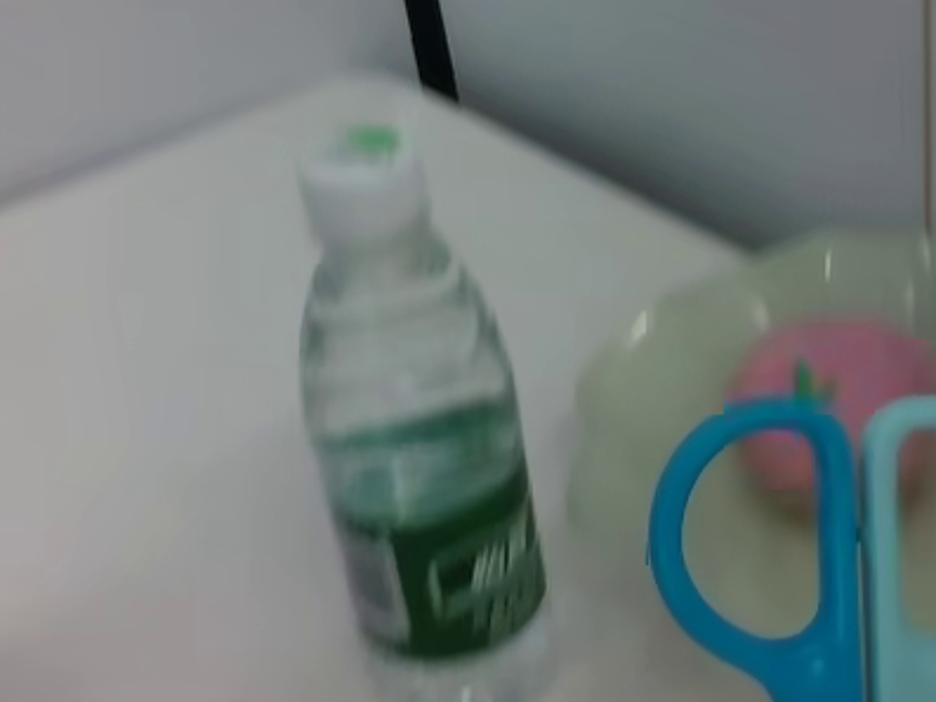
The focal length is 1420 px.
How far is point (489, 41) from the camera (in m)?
0.83
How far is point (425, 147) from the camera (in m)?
0.78
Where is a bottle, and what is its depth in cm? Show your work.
Location: (411, 404)
Edges: (317, 455), (516, 405)
Size in the image = sqrt((516 - 317)**2 + (455 - 405)**2) = 205 px
Physical size ~ 5.7 cm
Depth = focal length * physical size / size in the image = 1420 * 5.7 / 205 = 39.5 cm
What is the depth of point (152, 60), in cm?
81.0
